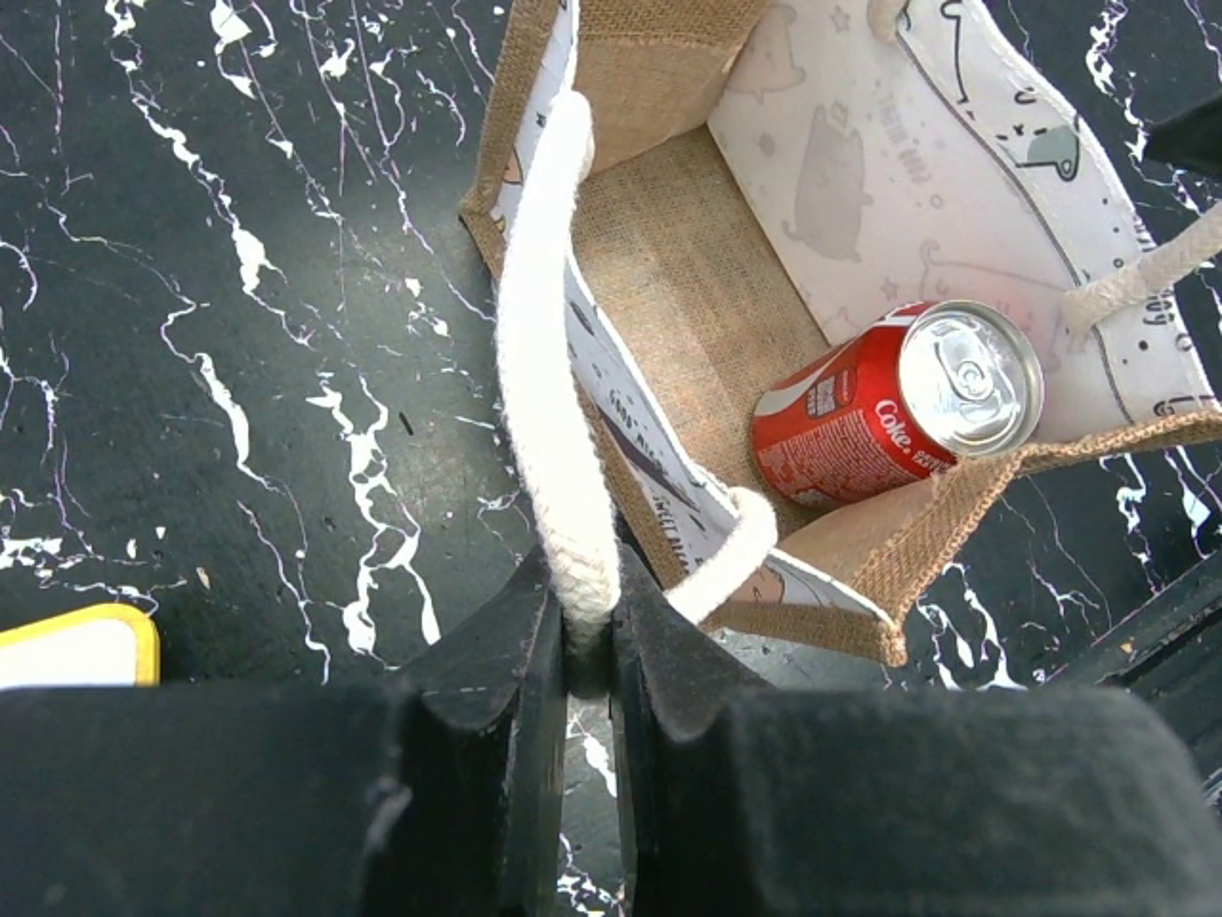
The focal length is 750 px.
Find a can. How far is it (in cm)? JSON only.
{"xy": [940, 383], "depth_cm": 23.9}
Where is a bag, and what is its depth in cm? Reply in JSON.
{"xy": [837, 176], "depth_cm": 29.6}
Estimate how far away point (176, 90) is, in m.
0.318
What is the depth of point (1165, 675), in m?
0.378
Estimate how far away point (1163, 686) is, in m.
0.376
